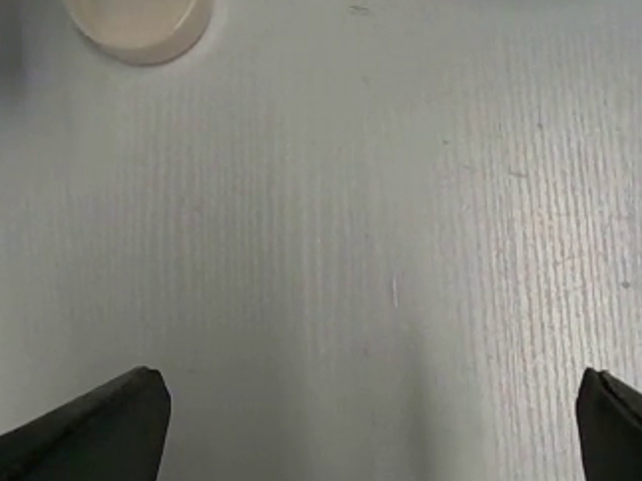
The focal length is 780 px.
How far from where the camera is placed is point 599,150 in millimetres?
273

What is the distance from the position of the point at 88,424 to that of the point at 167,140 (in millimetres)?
189

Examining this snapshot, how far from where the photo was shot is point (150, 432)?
14.4 cm

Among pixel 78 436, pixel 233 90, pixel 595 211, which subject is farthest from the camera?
pixel 233 90

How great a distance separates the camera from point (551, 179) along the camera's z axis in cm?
27.5

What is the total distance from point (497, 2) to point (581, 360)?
13.2 centimetres

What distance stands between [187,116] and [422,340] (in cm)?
11.8

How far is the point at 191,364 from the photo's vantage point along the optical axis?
285 millimetres

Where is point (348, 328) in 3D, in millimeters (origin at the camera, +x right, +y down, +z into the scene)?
(10, 32, 279)

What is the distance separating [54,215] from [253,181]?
7.4 centimetres

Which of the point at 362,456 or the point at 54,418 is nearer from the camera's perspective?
the point at 54,418

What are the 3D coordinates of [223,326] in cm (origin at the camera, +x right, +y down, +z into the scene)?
(-3.4, 3.2, 28.5)

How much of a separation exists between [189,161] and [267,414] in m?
0.096

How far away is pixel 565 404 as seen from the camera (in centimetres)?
26.6

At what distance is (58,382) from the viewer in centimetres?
29.1

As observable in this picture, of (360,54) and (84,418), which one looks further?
(360,54)

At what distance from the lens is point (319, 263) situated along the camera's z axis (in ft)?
0.927

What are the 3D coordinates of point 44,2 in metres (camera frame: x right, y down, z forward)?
(-0.101, -0.087, 0.305)

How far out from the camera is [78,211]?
29.6 centimetres

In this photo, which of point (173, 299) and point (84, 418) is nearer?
point (84, 418)

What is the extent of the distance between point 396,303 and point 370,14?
105mm

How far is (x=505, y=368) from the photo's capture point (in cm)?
27.0

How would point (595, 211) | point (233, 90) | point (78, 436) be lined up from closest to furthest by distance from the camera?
point (78, 436), point (595, 211), point (233, 90)
